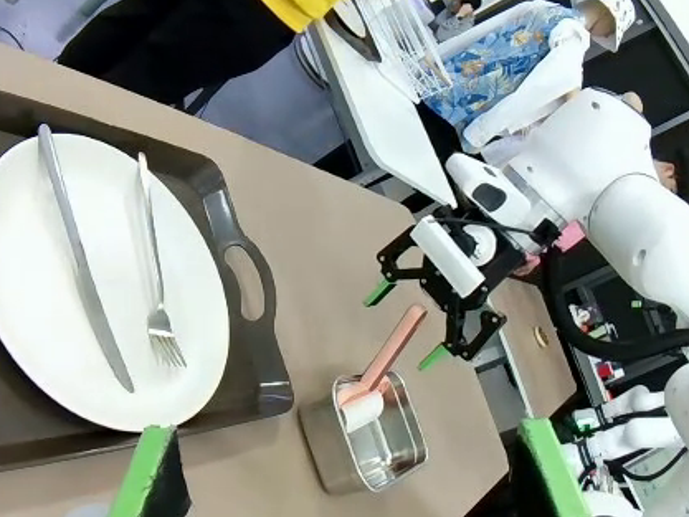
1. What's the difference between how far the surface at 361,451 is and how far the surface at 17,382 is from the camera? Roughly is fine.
Roughly 0.33 metres
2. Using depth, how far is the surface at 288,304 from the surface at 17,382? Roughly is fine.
Roughly 0.38 metres
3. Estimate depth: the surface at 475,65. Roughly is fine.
Roughly 2.06 metres
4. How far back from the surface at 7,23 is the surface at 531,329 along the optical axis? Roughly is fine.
Roughly 0.93 metres
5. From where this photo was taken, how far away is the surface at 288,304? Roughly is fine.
Roughly 0.70 metres
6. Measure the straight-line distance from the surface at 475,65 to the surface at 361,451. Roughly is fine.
Roughly 1.72 metres
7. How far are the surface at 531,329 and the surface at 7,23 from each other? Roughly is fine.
Roughly 2.30 metres
